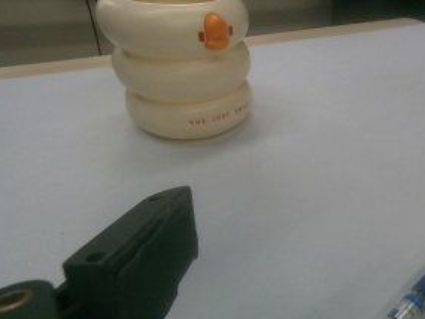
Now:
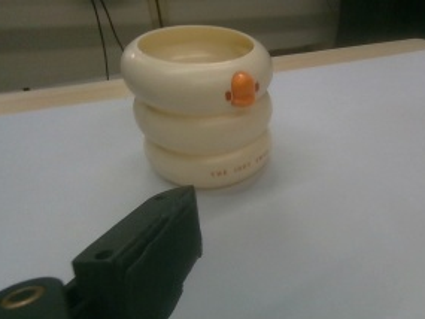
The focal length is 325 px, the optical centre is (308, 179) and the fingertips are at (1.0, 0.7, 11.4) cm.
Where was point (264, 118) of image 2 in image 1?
[243, 70]
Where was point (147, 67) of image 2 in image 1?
[120, 9]
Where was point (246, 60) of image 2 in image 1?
[220, 4]
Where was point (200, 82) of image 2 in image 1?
[174, 23]
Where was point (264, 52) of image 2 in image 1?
[239, 2]
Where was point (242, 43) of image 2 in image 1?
out of view
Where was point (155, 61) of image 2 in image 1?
[129, 3]
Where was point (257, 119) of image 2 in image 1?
[234, 68]
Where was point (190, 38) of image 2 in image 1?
out of view
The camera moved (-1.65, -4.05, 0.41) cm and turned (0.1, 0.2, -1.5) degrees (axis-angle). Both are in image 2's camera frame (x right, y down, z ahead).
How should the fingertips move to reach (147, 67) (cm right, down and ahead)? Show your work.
Same point in image 1: (120, 9)
Lens distortion: small
Corrected for the turn = (120, 9) rotated by (-0.1, -0.2, 1.5) degrees = (123, 5)
Disparity in y = 5 − 67 = -62 px
Pixels from centre = 5 − 179 = -174 px
Depth = (focal length × move down − pixels from centre × move ahead) / disparity = (325 × (-4.05) − (-174) × 0.41) / (-62) = (-1316.25 − (-71.34)) / (-62) = -1244.91 / (-62) = 20.1 cm
Right of the camera ≈ -10.1 cm
Down from the camera ≈ -7.0 cm
From the fingertips = (right, down, depth) − fingertips = (-10.1, -7.0, 20.1) − (1.0, 0.7, 11.4) = (-11.1, -7.7, 8.7) cm
Between the fingers? no
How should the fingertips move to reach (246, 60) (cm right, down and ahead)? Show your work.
Same point in image 1: (220, 4)
Lens distortion: small
Corrected for the turn = (220, 4) rotated by (-0.1, -0.2, 1.5) degrees = (223, 2)
Disparity in y = 2 − 60 = -58 px
Pixels from centre = 2 − 179 = -177 px
Depth = (focal length × move down − pixels from centre × move ahead) / disparity = (325 × (-4.05) − (-177) × 0.41) / (-58) = (-1316.25 − (-72.57)) / (-58) = -1243.68 / (-58) = 21.4 cm
Right of the camera = (x − centre x) × depth / focal length = (246 − 308) × 21.4 / 325 = -4.1 cm
Down from the camera = (y − centre y) × depth / focal length = (60 − 179) × 21.4 / 325 = -7.8 cm
From the fingertips = (right, down, depth) − fingertips = (-4.1, -7.8, 21.4) − (1.0, 0.7, 11.4) = (-5.1, -8.5, 10.0) cm
Between the fingers? no
